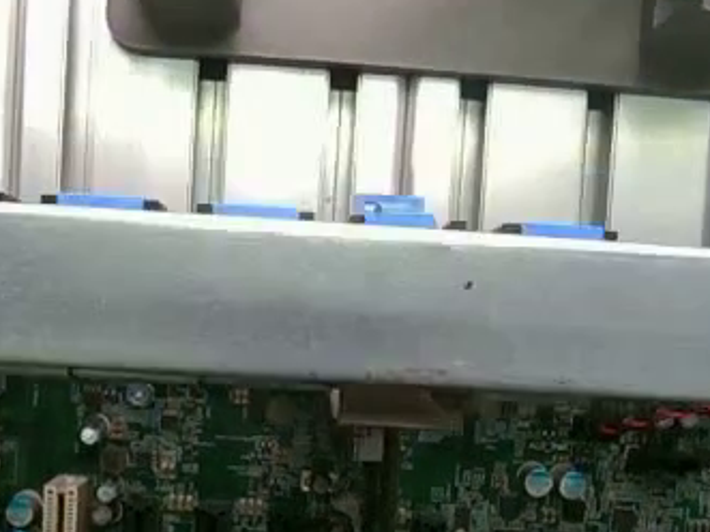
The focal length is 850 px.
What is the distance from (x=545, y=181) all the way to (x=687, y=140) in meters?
0.047

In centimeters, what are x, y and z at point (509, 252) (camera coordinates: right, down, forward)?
(1.7, -0.1, 9.2)

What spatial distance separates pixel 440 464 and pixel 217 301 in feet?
0.542

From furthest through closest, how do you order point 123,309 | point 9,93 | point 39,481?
1. point 9,93
2. point 39,481
3. point 123,309

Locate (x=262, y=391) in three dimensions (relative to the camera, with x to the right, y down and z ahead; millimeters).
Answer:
(-26, 36, 238)

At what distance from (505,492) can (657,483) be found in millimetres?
45

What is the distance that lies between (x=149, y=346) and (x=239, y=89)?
0.609 feet

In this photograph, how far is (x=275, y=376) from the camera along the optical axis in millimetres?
90

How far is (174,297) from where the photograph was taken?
89 millimetres

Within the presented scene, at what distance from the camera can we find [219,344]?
89 millimetres

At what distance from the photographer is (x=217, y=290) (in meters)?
0.089

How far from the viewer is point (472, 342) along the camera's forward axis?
0.299 ft

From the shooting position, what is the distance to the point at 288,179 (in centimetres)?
26.1

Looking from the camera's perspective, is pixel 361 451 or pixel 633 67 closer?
pixel 361 451

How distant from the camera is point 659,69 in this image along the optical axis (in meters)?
0.267

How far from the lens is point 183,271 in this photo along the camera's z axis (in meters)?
0.089

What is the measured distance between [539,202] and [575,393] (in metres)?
0.179

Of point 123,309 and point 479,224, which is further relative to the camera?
point 479,224

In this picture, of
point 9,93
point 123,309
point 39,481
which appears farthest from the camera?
point 9,93

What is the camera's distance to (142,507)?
22.8 centimetres

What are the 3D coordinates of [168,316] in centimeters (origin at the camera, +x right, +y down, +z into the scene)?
(-2.0, 0.5, 8.9)

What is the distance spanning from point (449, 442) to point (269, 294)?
16.3 centimetres

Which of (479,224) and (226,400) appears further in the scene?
(479,224)
